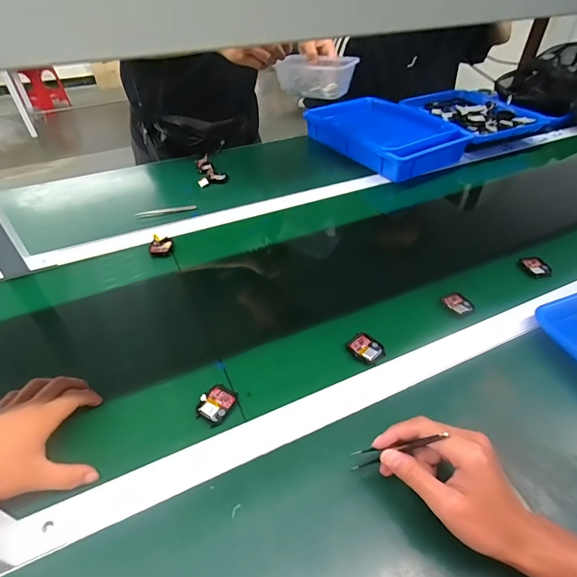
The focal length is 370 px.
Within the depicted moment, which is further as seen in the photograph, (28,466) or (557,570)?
(28,466)

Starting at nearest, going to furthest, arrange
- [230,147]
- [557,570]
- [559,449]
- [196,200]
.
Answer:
[557,570] < [559,449] < [196,200] < [230,147]

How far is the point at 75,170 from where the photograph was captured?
218.6 cm

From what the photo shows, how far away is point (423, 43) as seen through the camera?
1.144 m

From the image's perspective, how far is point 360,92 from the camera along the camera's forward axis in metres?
1.207

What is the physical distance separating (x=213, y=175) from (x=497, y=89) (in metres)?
0.913

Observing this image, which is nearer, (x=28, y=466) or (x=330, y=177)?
(x=28, y=466)

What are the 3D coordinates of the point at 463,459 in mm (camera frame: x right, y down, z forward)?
(145, 141, 309)

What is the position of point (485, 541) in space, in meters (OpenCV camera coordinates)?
(0.158, 0.202, 0.300)

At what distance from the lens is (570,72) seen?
42.06 inches

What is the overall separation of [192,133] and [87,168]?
64.41 inches

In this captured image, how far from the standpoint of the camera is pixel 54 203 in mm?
783

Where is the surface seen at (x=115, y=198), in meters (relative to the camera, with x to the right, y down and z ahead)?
(-0.375, -0.196, 0.812)

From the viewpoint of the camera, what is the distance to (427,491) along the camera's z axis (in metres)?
0.318

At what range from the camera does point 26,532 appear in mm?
333

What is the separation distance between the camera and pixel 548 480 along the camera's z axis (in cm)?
37.5

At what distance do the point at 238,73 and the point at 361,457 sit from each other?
893 mm

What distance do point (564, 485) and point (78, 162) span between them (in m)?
2.503

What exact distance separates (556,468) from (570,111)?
3.419ft

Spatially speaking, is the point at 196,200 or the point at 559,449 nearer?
the point at 559,449

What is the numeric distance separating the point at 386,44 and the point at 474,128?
37.3 cm

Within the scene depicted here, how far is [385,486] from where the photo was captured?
0.377 meters

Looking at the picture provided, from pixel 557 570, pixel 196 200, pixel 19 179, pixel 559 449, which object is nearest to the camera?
pixel 557 570
